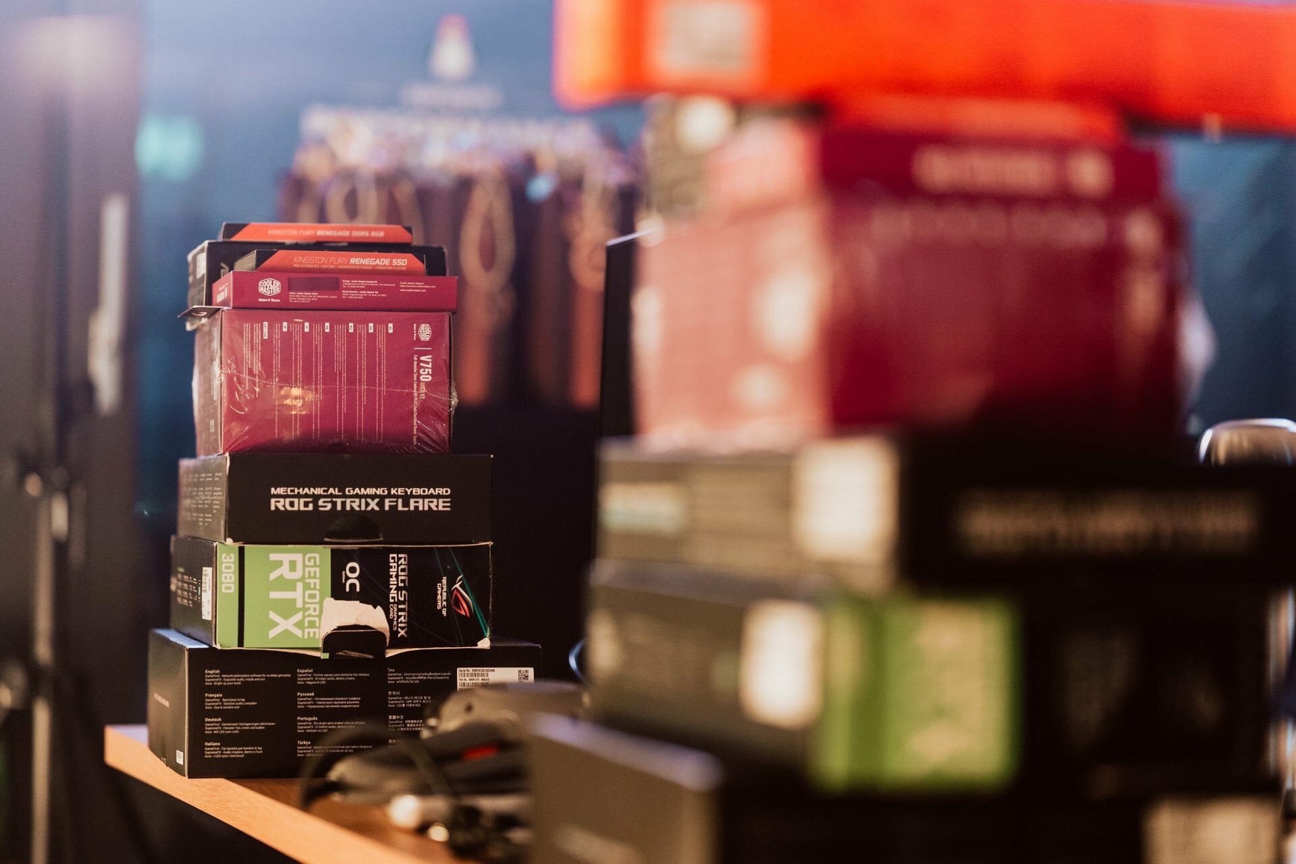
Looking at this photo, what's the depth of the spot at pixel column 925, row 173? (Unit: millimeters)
approximately 1060 millimeters
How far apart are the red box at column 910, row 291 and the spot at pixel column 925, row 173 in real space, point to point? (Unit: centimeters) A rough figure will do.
approximately 6 centimeters
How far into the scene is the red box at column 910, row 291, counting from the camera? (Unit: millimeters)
approximately 1046 millimeters
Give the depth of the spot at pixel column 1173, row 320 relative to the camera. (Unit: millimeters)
approximately 1087 millimeters
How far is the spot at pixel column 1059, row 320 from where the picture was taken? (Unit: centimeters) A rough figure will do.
approximately 106 centimeters
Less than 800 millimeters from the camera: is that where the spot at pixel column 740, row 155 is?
nope
